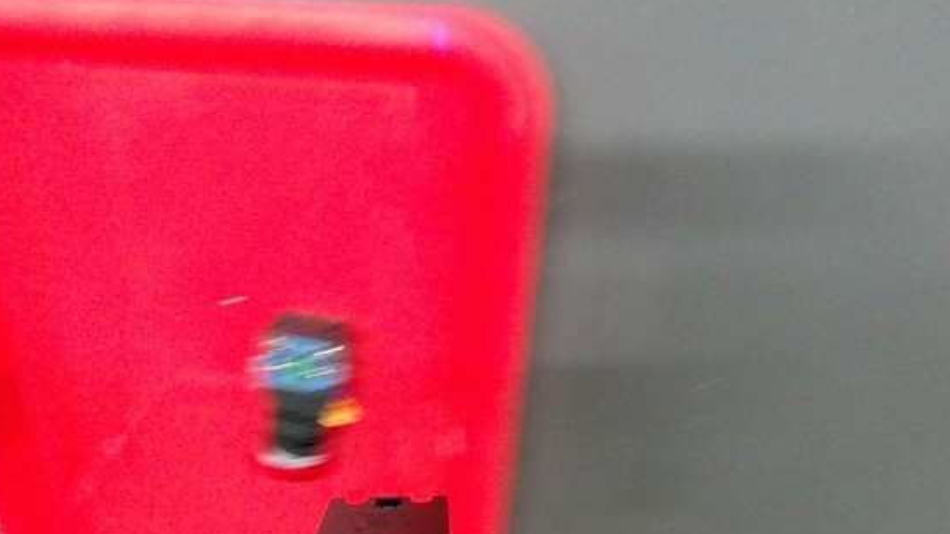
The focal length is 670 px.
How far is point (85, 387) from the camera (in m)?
0.333
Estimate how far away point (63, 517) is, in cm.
37.3
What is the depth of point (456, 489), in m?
0.339
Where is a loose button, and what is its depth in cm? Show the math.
Pixel: (305, 380)
Opposite edges: (298, 315), (312, 465)
Apparent size = sqrt((312 - 298)^2 + (465 - 315)^2) = 151 px
Real size: about 7.0 cm
Distance = focal length * real size / apparent size = 670 * 7.0 / 151 = 31.1 cm
